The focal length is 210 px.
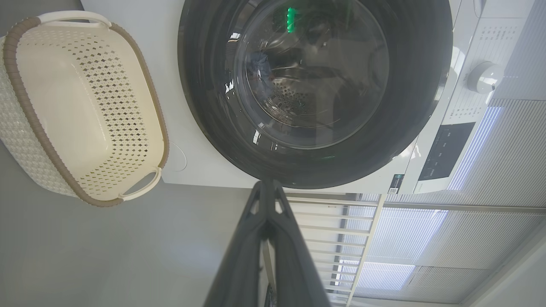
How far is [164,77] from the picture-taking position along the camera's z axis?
0.429 m

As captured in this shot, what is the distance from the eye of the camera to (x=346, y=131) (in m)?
0.433

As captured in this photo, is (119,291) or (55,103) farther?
(119,291)

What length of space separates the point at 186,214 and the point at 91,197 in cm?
49.1

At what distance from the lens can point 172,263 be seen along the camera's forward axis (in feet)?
2.305

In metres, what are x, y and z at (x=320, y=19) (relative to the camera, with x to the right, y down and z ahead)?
(0.086, -0.234, 0.371)

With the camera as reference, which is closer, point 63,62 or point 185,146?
point 63,62

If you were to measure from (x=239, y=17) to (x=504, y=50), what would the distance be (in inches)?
17.70

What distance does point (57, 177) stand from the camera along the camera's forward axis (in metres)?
0.271

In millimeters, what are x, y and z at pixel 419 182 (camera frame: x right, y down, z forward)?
(348, 79, 492)

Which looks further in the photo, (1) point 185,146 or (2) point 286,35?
(1) point 185,146

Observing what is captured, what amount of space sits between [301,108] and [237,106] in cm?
14.0

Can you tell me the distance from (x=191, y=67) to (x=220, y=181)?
1.023 feet

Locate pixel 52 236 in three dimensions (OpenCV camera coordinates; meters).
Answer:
(-0.387, 0.153, 0.349)

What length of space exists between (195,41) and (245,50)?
0.093 metres

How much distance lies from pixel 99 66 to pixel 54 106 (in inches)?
4.19

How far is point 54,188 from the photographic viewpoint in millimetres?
291

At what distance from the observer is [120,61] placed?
38.9 cm

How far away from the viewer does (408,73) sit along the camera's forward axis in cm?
34.5

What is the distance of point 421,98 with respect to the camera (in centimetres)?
34.7

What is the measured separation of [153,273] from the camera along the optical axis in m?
0.611
